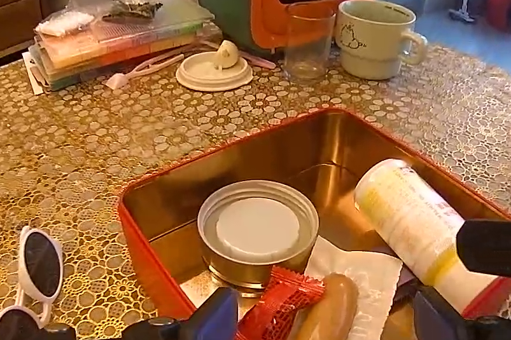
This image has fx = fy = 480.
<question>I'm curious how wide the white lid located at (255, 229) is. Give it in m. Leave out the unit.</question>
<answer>0.053</answer>
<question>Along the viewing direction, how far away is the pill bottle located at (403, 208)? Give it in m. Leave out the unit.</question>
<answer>0.286</answer>
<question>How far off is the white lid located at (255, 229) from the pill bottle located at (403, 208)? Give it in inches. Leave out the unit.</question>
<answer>3.7</answer>
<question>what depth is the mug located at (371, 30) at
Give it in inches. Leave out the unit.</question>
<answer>19.3</answer>
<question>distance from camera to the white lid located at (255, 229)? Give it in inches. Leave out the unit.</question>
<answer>11.7</answer>
